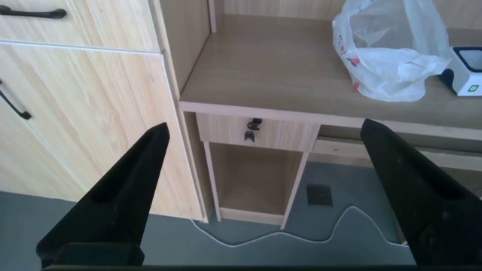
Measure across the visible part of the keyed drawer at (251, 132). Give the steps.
Physical span ~ 27.4 cm
Opposite edges: (199, 127), (315, 138)
Apparent span = sqrt((315 - 199)**2 + (138 - 127)**2) = 117 px
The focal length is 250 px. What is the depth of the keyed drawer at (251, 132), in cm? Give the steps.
Depth = focal length * physical span / apparent span = 250 * 27.4 / 117 = 58.5 cm
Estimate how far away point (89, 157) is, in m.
0.726
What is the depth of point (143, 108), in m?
0.550
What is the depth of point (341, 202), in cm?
108.1
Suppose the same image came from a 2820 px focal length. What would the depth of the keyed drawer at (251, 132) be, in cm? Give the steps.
Depth = focal length * physical span / apparent span = 2820 * 27.4 / 117 = 660.4 cm
